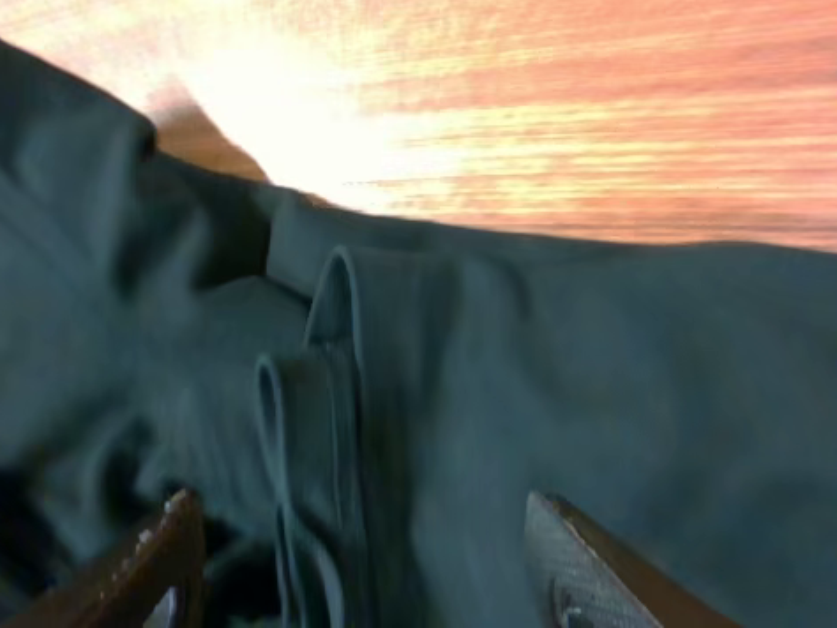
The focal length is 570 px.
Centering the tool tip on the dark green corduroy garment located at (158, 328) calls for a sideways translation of 6.9 cm left.
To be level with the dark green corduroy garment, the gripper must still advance 8.8 cm.
